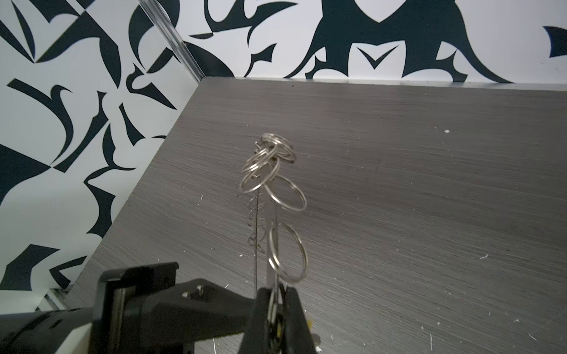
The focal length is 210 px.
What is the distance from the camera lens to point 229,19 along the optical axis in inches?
21.81

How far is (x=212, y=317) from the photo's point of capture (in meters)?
0.112

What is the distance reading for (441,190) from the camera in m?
0.365

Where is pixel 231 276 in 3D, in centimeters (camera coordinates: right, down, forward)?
(-10.1, 18.0, 39.9)

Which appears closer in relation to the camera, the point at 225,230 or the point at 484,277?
the point at 484,277

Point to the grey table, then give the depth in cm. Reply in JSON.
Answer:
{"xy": [411, 183], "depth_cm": 38.2}

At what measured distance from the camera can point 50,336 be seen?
11.3 cm

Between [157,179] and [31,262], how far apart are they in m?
0.328

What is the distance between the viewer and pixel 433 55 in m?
0.447

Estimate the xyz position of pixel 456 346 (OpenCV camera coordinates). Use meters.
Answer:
(0.224, 0.205, 0.277)

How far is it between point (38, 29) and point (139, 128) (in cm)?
27.1

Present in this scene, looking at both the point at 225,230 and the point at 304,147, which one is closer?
the point at 225,230

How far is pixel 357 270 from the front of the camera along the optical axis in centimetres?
34.5

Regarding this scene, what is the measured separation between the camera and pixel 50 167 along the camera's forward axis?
48.0cm

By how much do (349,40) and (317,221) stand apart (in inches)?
15.40

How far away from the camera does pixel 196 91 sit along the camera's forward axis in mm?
714

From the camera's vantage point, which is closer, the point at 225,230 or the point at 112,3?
the point at 225,230

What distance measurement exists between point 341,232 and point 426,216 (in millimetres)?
138
